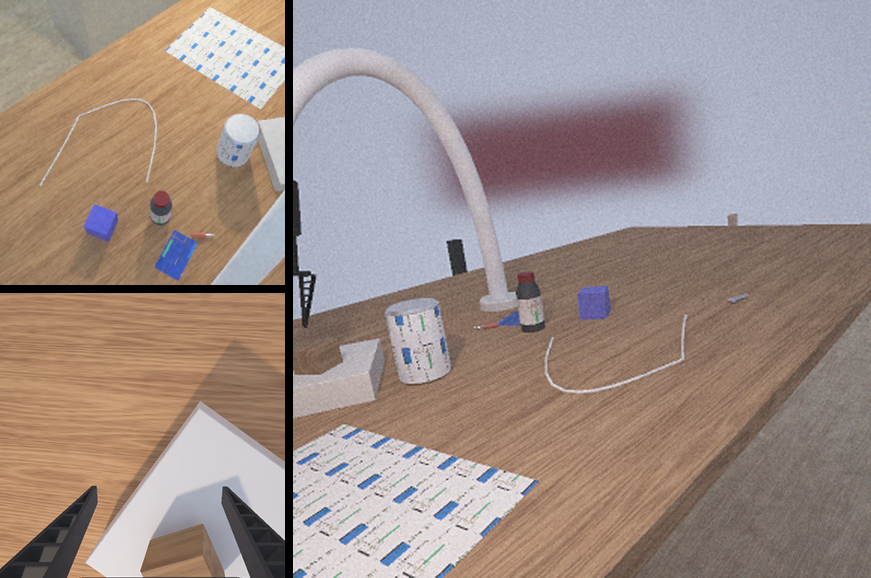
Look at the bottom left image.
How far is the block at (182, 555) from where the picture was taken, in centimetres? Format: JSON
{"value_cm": 17.5}
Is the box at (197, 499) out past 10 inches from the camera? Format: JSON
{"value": false}
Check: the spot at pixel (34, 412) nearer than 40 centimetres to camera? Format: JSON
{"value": true}
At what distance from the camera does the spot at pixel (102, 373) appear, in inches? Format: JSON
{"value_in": 9.2}
